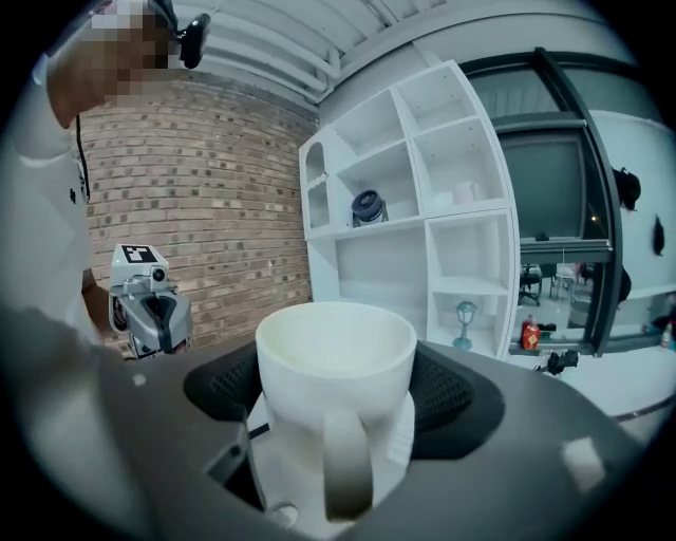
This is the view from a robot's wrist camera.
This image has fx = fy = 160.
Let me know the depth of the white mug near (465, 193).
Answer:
18.2 inches.
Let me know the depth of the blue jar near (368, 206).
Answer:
29.1 inches.
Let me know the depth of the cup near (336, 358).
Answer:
4.0 inches.
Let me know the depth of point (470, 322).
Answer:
18.3 inches.
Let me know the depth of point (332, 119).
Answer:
44.6 inches.
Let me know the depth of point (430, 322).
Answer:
21.4 inches.
